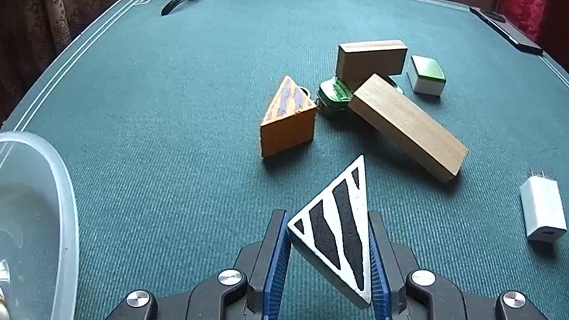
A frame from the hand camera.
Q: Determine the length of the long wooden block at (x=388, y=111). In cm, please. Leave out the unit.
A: 9.0
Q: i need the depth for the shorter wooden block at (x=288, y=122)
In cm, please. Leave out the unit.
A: 19.5
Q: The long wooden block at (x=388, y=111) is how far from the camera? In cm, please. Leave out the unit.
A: 20.8
